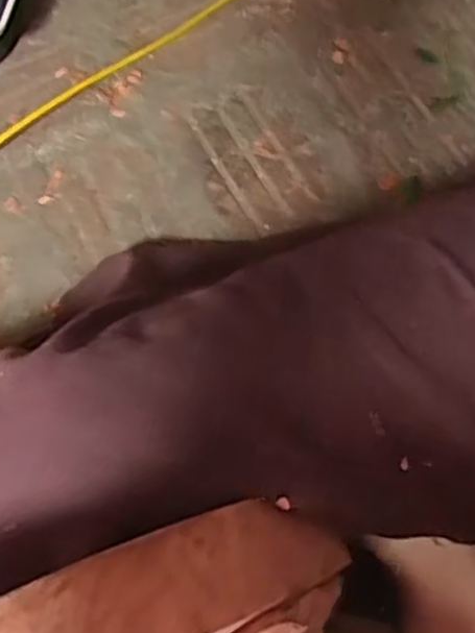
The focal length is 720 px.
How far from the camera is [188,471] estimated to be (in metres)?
0.23

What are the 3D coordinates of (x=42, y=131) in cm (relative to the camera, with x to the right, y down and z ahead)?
(-13.4, -12.7, 49.0)

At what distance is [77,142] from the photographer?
0.49 meters

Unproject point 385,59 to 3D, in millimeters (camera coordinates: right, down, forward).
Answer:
(108, -186, 505)

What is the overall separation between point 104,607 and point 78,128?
14.64 inches

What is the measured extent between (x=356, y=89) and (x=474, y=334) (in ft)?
0.93

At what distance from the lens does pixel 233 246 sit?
1.494ft

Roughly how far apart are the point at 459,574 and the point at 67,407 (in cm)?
19.0

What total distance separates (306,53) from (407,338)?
31.6 centimetres

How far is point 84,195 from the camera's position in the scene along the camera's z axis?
474 millimetres

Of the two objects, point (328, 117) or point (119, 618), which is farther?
point (328, 117)

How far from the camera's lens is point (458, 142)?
48.2 centimetres

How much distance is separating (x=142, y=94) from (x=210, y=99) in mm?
47

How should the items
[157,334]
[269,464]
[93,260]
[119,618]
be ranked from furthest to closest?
[93,260]
[157,334]
[269,464]
[119,618]

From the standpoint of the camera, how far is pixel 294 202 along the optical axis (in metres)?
0.47

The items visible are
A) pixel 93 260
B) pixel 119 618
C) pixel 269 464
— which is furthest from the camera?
pixel 93 260

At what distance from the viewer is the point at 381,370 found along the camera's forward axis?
9.88 inches

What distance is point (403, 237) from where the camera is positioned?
0.963 ft

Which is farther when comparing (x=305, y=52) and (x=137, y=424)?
(x=305, y=52)

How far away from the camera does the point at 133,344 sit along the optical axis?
0.828ft

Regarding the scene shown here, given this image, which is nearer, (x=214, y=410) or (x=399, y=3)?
(x=214, y=410)

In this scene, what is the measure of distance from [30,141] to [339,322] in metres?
0.32

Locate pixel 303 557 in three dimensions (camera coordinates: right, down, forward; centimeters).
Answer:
(2.1, 7.4, 23.5)
